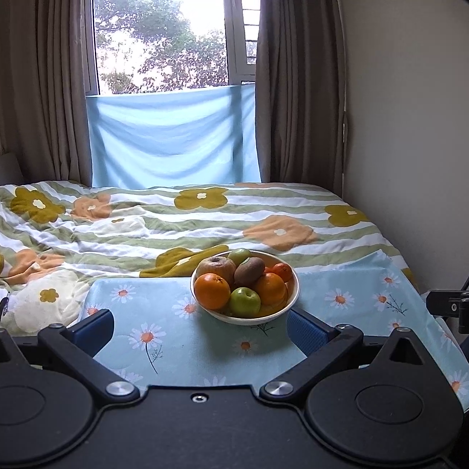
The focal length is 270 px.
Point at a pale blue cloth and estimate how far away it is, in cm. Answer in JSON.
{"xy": [166, 139], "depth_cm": 164.7}
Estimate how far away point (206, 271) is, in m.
0.474
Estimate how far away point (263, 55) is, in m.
1.211
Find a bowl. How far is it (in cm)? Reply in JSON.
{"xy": [267, 313], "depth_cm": 44.4}
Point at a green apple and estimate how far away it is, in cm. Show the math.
Location: (244, 300)
Edge pixels: (242, 317), (248, 288)
Span in pixels = √((248 - 242)² + (317 - 288)²) = 30 px
Real span ≈ 5.0 cm
Depth = focal length · real span / span in pixels = 270 · 5.0 / 30 = 45.0 cm
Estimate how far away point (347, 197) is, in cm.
147.1
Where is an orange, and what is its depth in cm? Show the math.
Location: (210, 289)
Edge pixels: (201, 275), (222, 306)
Span in pixels = √((222 - 201)² + (306 - 275)²) = 37 px
Real span ≈ 6.0 cm
Depth = focal length · real span / span in pixels = 270 · 6.0 / 37 = 43.8 cm
